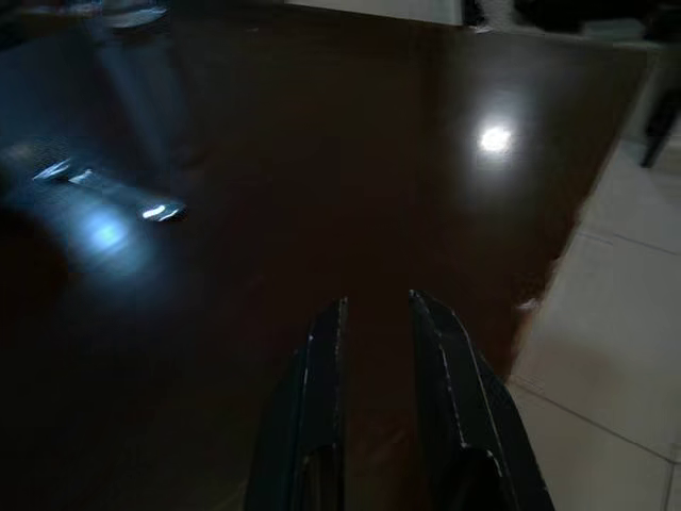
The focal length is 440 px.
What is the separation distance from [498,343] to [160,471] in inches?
5.96

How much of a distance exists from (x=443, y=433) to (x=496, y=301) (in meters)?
0.154

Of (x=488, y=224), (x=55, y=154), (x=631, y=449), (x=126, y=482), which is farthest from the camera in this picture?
(x=631, y=449)

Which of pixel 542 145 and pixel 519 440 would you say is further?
pixel 542 145

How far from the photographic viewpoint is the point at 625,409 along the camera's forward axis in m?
0.846

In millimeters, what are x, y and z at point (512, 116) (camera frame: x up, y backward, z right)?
(109, -341, 133)

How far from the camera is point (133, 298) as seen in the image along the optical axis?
240 mm

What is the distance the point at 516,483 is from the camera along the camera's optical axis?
0.061 metres

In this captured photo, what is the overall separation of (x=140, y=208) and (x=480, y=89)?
0.959 feet

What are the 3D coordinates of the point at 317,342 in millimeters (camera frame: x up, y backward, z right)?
(-17, -85, -5)

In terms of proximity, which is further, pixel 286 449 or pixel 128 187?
pixel 128 187

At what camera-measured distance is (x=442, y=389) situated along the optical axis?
7.5 cm

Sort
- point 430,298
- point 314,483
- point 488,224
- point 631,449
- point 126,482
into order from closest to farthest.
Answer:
point 314,483 < point 430,298 < point 126,482 < point 488,224 < point 631,449

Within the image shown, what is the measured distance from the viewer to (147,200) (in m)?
0.304

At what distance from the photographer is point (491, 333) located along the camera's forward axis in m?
0.199

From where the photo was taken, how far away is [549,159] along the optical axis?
29.6cm

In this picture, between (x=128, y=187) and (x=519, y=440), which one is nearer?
(x=519, y=440)

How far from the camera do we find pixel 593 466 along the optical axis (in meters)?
0.800

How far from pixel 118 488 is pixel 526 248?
22.3 centimetres

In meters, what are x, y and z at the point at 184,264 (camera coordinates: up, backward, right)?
(-0.006, -0.255, -0.094)

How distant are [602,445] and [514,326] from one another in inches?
31.92

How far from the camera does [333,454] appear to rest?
0.068 metres
